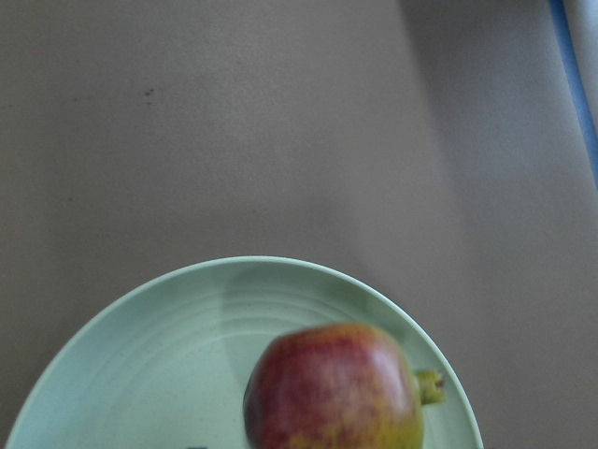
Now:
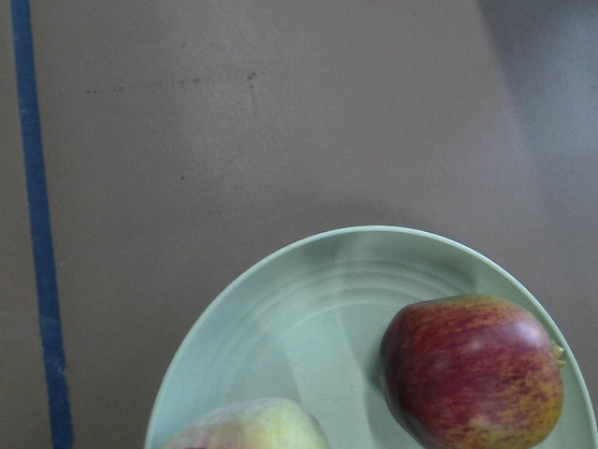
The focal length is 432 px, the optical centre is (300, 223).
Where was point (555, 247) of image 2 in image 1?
[470, 273]
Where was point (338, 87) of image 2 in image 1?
[243, 103]
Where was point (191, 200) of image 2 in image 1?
[77, 223]
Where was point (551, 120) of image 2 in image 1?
[475, 137]
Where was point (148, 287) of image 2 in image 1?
[27, 314]
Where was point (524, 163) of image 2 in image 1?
[442, 183]
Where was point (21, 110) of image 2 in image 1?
out of view
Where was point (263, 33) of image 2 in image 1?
[165, 45]
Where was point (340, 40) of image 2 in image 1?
[248, 53]
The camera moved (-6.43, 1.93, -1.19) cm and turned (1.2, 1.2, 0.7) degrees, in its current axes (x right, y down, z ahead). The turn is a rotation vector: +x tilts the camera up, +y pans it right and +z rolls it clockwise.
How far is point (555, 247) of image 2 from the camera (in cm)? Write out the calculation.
In image 1: (470, 273)
Lens distortion: small
Corrected for the turn = (470, 273) rotated by (-1.2, -1.2, -0.7) degrees = (461, 280)
Shift in x = 461 - 555 = -94 px
Pixels from centre = 461 - 300 = 161 px
Depth = (focal length * move right - pixels from centre * move ahead) / shift = (432 * (-6.43) - 161 * (-1.19)) / (-94) = (-2777.76 - (-191.59)) / (-94) = -2586.17 / (-94) = 27.5 cm
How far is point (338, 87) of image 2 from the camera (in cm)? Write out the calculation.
In image 1: (243, 103)
Lens distortion: small
Corrected for the turn = (243, 103) rotated by (-1.2, -1.2, -0.7) degrees = (233, 113)
Shift in x = 233 - 338 = -105 px
Pixels from centre = 233 - 300 = -67 px
Depth = (focal length * move right - pixels from centre * move ahead) / shift = (432 * (-6.43) - (-67) * (-1.19)) / (-105) = (-2777.76 - 79.73) / (-105) = -2857.49 / (-105) = 27.2 cm
